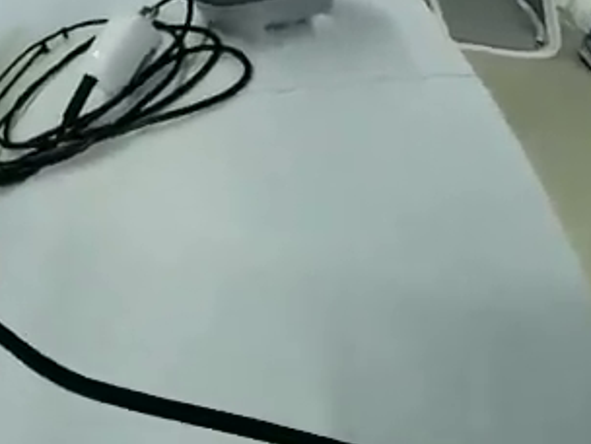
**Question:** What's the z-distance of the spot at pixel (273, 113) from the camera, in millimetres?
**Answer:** It's 222 millimetres away.

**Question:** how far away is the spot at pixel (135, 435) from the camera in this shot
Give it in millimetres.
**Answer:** 129 millimetres or so.

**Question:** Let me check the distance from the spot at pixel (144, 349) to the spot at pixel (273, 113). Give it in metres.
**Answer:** Looks like 0.137 metres.

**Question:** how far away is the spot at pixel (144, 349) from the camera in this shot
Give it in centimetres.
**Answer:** The spot at pixel (144, 349) sits about 14.9 centimetres away.

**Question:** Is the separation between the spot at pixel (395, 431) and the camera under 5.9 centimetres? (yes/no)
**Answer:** No

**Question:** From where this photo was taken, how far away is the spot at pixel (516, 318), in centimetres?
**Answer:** Close to 13.7 centimetres.

